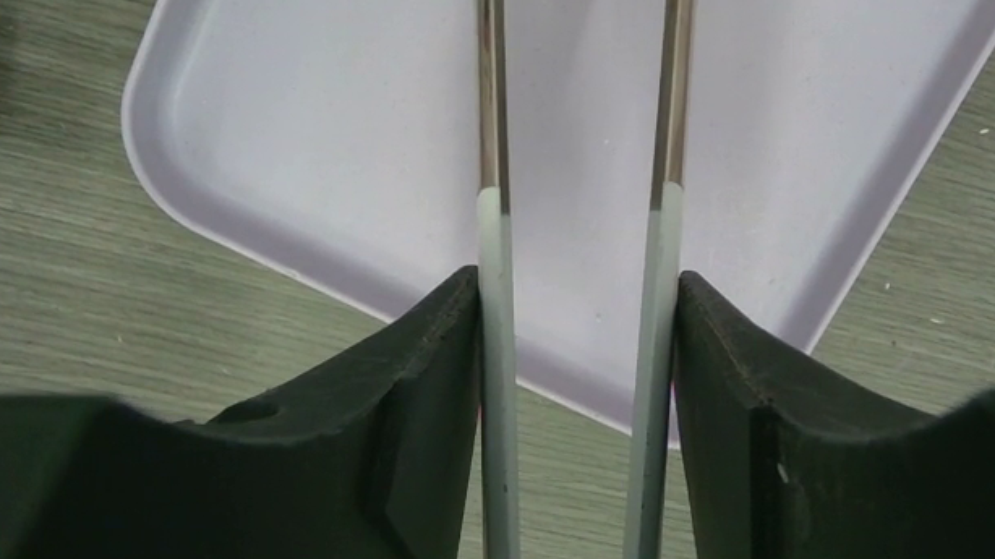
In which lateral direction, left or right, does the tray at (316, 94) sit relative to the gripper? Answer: Left.
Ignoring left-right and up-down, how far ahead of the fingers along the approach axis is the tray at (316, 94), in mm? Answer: Around 81mm.
